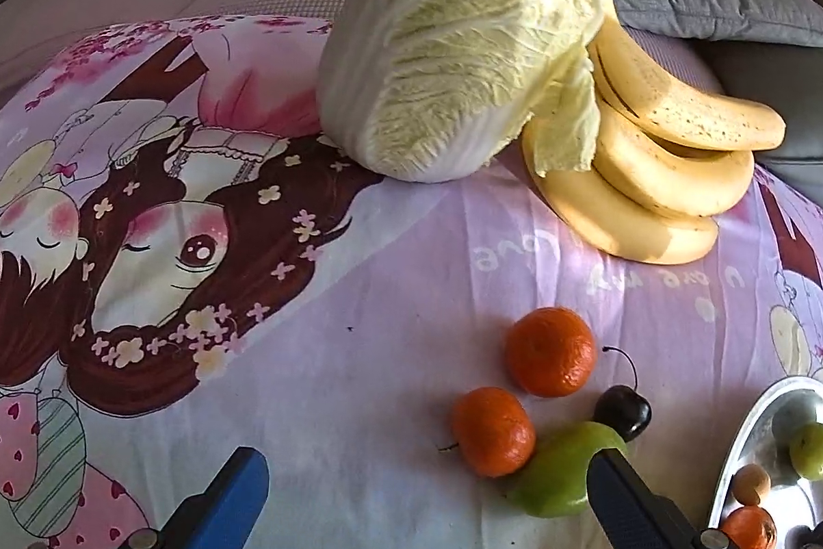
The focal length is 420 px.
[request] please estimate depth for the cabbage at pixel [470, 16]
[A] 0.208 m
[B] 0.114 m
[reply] B
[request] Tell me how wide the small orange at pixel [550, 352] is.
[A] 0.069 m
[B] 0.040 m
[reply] B
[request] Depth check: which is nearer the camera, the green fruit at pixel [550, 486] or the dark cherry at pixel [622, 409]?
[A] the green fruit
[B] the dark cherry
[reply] A
